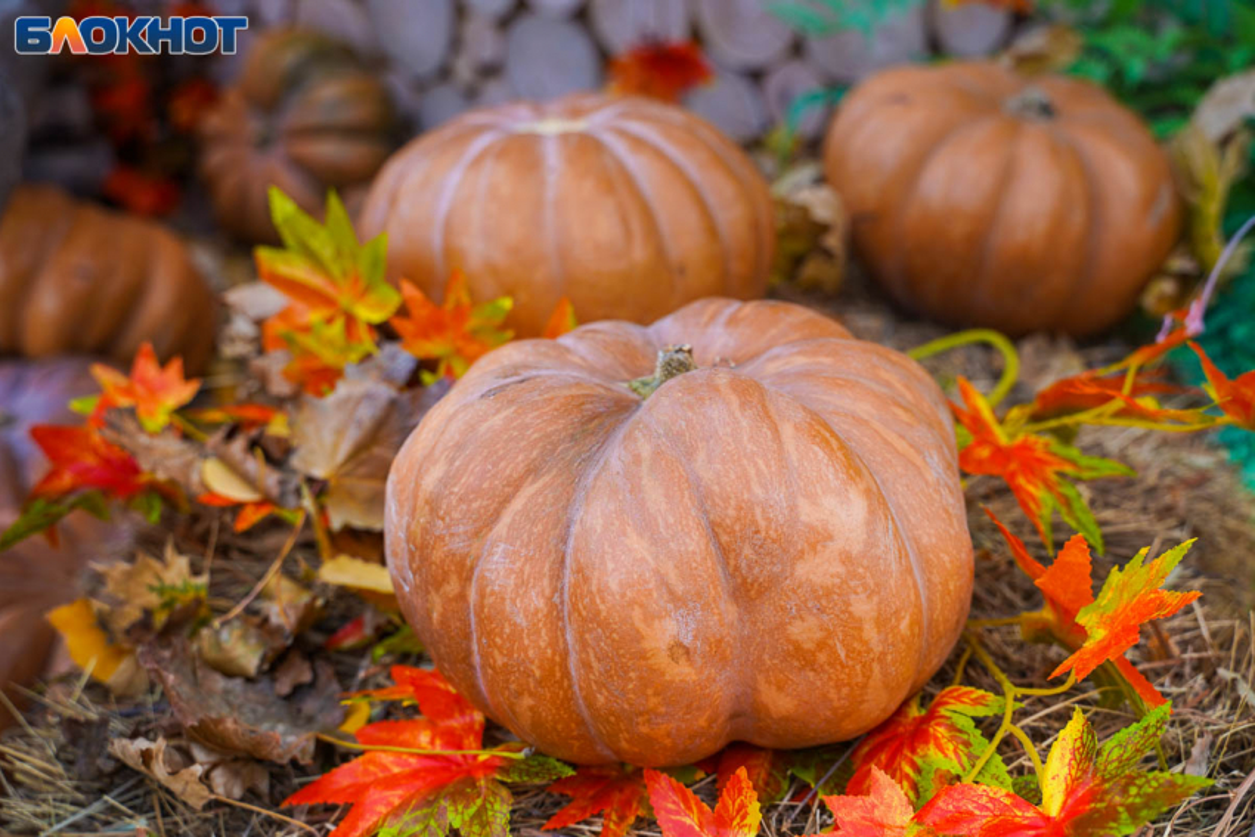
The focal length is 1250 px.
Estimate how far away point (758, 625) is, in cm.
70.7
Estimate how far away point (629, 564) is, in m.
0.69
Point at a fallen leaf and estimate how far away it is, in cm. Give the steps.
Pixel: (929, 744)
Edges: (846, 786), (1001, 710)
Size in pixels = √((1001 − 846)² + (786 − 710)²) = 173 px
Real size ≈ 10.1 cm
Distance from the camera = focal length × real size / size in pixels = 1250 × 10.1 / 173 = 73.0 cm
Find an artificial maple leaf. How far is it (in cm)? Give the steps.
Pixel: (1069, 605)
Edges: (988, 510), (1152, 706)
Size in pixels = √((1152 − 988)² + (706 − 510)²) = 256 px
Real size ≈ 14.5 cm
Distance from the camera = focal length × real size / size in pixels = 1250 × 14.5 / 256 = 70.8 cm
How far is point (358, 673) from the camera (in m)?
0.91
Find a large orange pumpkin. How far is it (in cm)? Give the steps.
Pixel: (685, 535)
Edges: (389, 552), (964, 521)
Size in pixels = √((964 − 389)² + (552 − 521)²) = 576 px
Real size ≈ 33.3 cm
Distance from the camera = focal length × real size / size in pixels = 1250 × 33.3 / 576 = 72.3 cm
